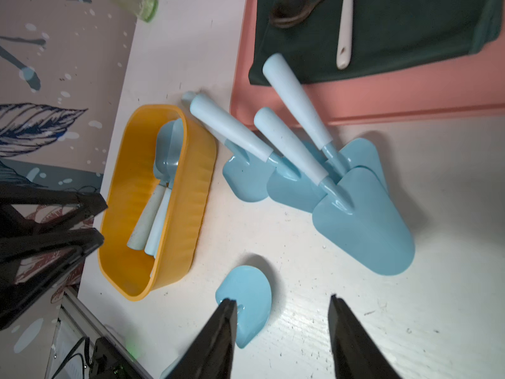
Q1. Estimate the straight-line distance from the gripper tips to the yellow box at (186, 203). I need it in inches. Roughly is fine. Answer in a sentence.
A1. The yellow box at (186, 203) is located 9 in from the end effector's fingertips.

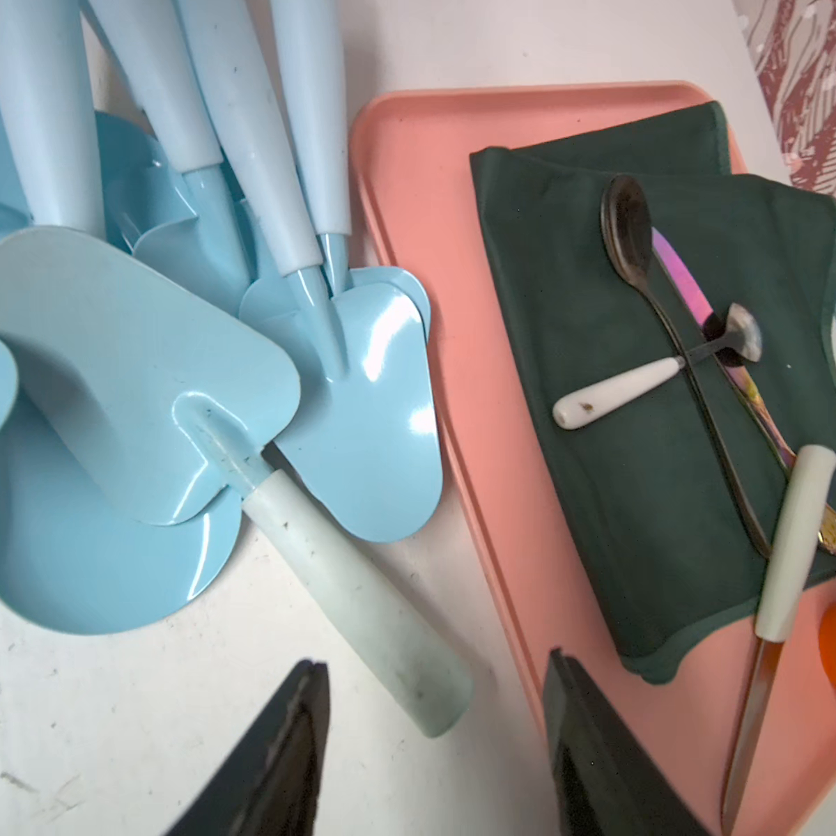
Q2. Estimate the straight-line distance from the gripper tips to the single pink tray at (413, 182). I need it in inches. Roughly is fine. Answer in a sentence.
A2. The single pink tray at (413, 182) is located 8 in from the end effector's fingertips.

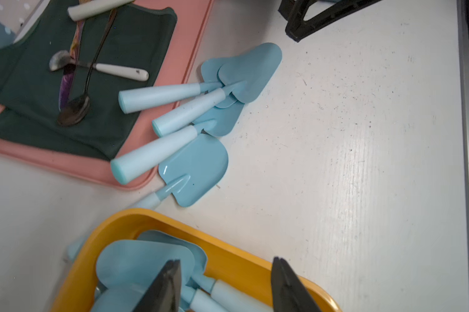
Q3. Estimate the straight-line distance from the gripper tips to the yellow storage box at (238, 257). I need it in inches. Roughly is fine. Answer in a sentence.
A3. The yellow storage box at (238, 257) is located 4 in from the end effector's fingertips.

